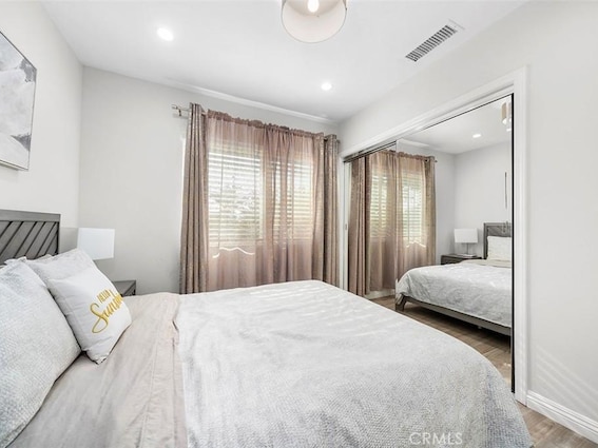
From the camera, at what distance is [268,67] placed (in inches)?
94.7

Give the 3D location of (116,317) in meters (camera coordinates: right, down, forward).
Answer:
(-0.83, 0.43, 1.10)

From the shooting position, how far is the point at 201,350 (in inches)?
42.6

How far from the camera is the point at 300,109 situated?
3.26 m

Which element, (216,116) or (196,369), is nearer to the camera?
(196,369)

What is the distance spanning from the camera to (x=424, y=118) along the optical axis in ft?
7.82

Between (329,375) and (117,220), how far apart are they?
2606 mm

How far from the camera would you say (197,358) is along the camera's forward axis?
3.30ft

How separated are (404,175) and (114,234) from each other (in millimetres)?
3056

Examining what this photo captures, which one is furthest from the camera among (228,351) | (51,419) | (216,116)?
(216,116)

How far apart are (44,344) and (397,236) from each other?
9.73 feet

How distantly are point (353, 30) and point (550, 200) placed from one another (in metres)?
1.83

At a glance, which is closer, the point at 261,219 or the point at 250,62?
the point at 250,62

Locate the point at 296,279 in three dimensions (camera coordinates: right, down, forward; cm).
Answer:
(-4, 74, 325)

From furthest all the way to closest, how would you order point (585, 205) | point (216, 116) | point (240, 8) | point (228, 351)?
1. point (216, 116)
2. point (240, 8)
3. point (585, 205)
4. point (228, 351)

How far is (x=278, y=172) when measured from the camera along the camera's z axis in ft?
10.4

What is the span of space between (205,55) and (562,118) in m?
2.70

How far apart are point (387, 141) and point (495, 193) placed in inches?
52.6

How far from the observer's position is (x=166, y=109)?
8.82ft

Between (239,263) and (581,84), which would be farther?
(239,263)

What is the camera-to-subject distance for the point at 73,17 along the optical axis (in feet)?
5.96

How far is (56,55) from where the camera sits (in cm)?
188

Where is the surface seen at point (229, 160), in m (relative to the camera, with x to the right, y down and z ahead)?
(-0.84, -0.75, 2.91)
